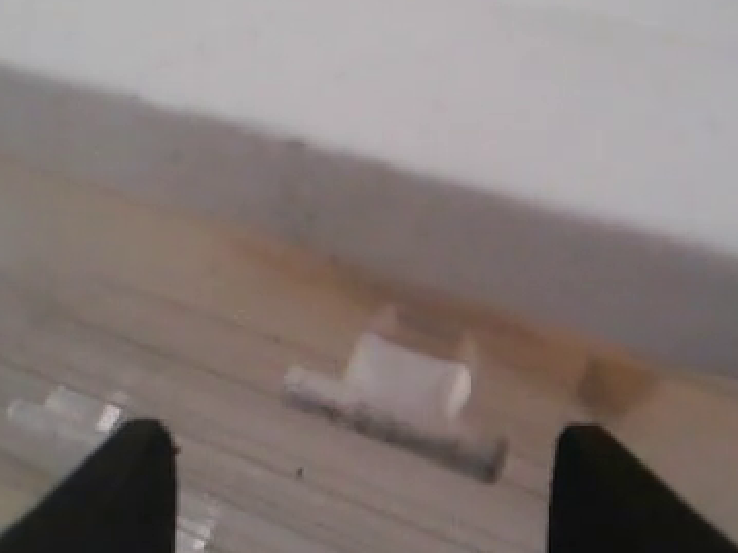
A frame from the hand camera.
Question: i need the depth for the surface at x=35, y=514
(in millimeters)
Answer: I'd estimate 93 millimeters.

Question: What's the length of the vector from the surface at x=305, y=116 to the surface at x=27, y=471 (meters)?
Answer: 0.29 meters

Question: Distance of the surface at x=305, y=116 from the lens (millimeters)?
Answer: That's 77 millimeters.

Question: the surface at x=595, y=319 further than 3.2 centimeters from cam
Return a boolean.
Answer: True

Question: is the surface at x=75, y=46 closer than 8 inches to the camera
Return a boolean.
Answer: True

